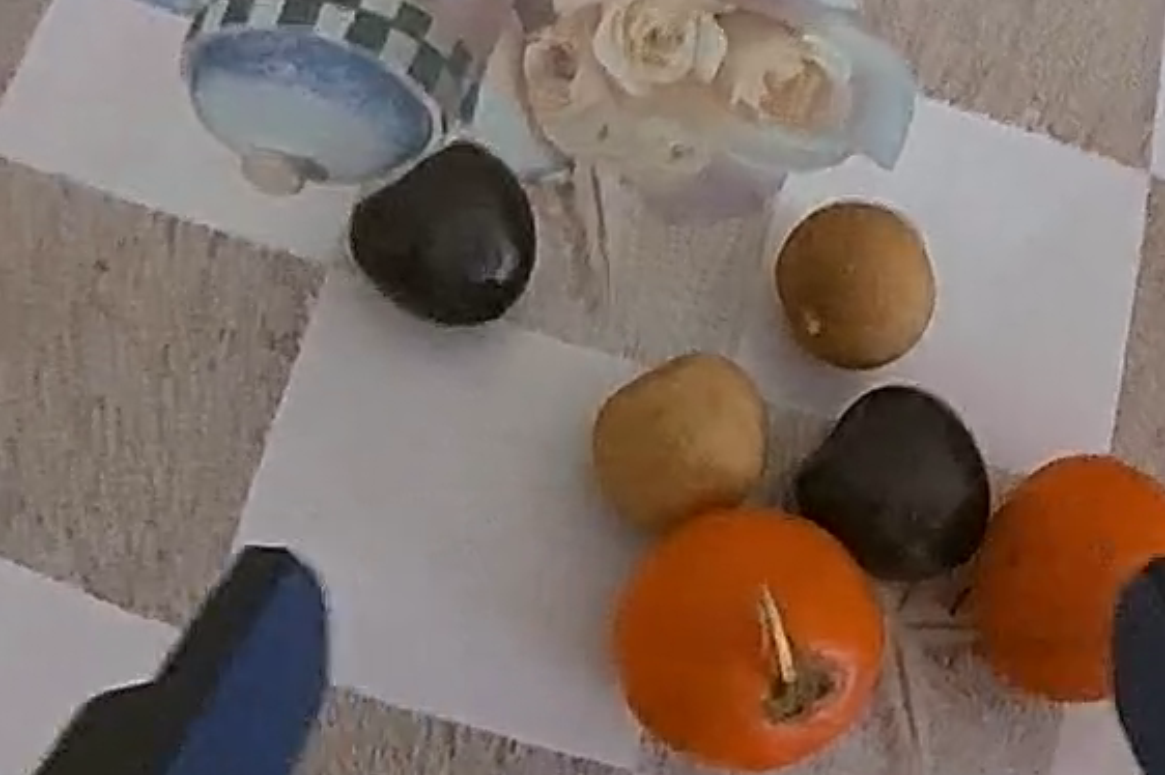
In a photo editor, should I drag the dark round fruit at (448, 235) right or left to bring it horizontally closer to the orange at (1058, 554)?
Right
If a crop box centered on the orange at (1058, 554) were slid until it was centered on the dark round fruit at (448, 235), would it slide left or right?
Left
